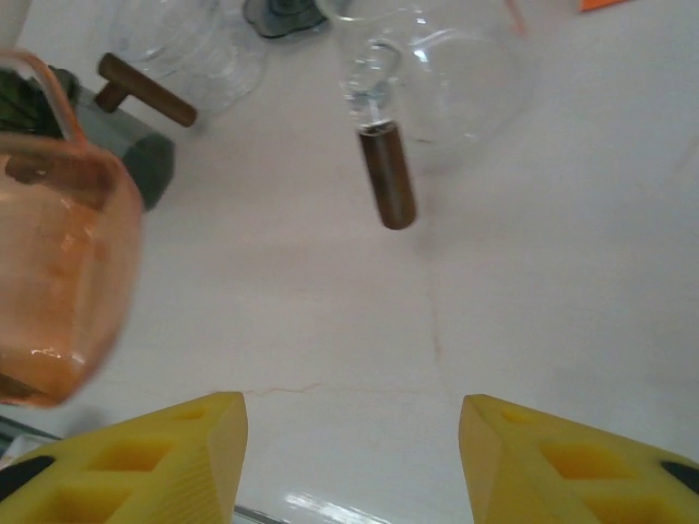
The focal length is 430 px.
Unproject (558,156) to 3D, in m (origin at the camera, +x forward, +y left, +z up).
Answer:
(0.244, -0.121, 0.060)

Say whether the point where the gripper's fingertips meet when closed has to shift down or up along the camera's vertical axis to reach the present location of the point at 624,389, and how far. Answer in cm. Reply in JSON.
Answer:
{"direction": "down", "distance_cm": 2.7}

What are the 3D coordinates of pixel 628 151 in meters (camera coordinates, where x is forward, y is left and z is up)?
(0.229, -0.151, 0.060)

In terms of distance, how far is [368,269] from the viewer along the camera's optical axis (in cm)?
28.0

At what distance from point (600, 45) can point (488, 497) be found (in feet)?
0.894

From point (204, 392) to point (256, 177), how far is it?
0.169 metres

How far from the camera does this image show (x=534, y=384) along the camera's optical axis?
22.0 cm

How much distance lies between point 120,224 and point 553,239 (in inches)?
8.25

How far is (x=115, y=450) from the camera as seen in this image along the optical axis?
0.069 metres

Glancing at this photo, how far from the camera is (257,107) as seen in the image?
0.366 m

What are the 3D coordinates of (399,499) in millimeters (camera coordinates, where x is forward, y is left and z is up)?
(235, -29, -131)

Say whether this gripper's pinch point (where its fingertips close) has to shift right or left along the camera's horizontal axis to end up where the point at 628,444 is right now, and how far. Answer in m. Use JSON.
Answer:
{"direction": "right", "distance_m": 0.044}

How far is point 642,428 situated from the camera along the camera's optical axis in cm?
19.6

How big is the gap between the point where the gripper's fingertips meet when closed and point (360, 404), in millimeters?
173

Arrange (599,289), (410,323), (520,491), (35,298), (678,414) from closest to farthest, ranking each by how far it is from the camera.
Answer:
(520,491) < (35,298) < (678,414) < (599,289) < (410,323)

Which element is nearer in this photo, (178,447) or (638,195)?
(178,447)

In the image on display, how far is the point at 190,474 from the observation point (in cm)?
6.4

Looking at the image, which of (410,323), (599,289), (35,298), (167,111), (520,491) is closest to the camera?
(520,491)

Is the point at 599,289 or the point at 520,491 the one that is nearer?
the point at 520,491

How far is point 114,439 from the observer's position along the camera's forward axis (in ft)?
0.230

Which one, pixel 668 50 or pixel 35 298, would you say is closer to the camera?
pixel 35 298

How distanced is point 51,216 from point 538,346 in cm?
22.1

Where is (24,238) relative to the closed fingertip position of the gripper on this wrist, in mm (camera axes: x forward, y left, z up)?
(33, 98, 41)

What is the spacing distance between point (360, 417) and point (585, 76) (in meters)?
0.241

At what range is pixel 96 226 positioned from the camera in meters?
0.133

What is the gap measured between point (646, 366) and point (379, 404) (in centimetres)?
13.8

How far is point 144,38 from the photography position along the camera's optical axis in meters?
0.478
